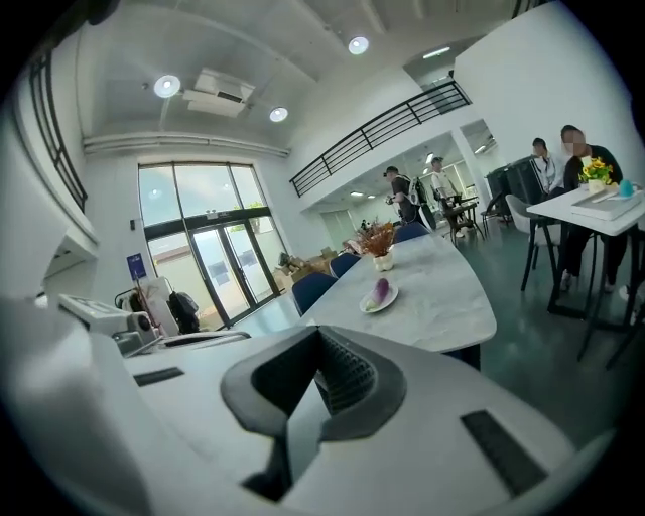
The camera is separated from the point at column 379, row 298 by 487 millimeters.
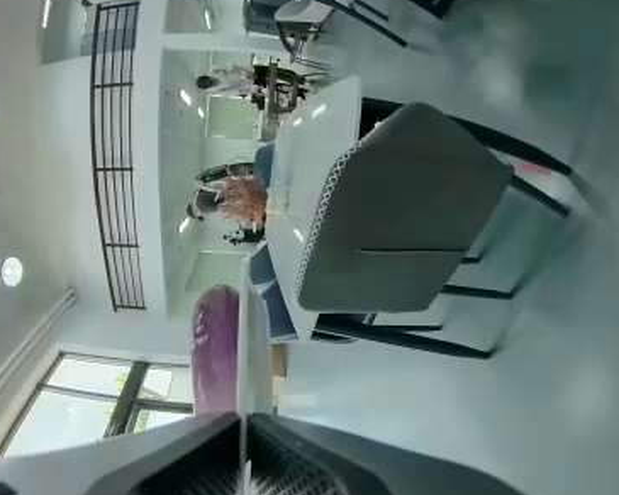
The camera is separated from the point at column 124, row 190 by 4002 millimeters.
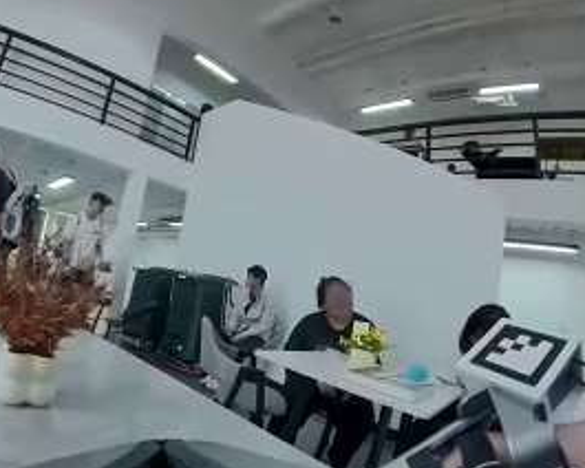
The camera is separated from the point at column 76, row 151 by 3512 millimeters.
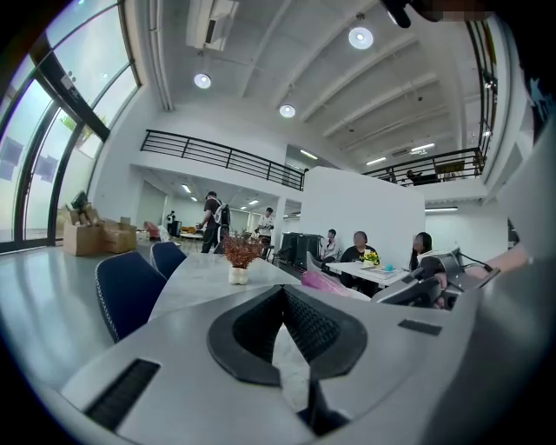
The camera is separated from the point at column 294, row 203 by 5350 millimeters.
